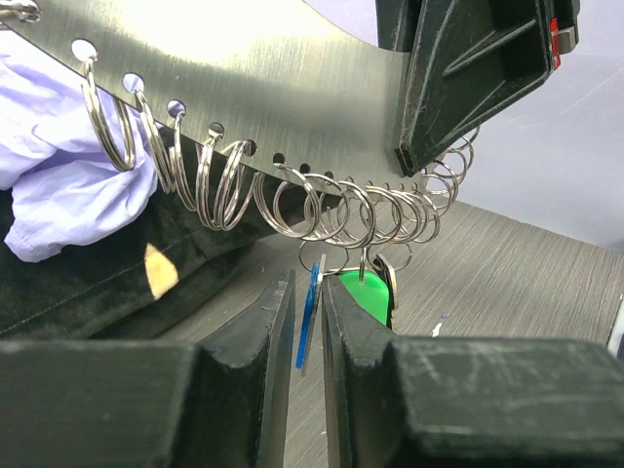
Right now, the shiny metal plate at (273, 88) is 7.6 cm from the gripper tips.
